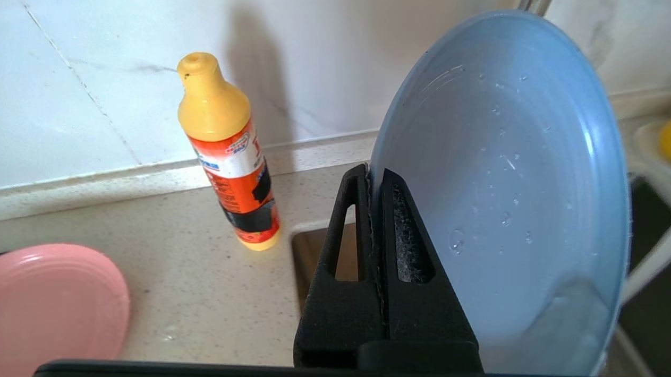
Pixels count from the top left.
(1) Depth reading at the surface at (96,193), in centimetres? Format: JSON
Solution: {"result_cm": 46.7}
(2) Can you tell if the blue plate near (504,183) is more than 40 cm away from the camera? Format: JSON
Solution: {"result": false}
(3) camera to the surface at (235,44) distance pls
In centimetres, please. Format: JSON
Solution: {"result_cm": 37.0}
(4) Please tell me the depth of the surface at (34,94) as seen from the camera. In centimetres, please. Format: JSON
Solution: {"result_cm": 36.8}
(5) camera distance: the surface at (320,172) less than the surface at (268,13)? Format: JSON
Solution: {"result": false}
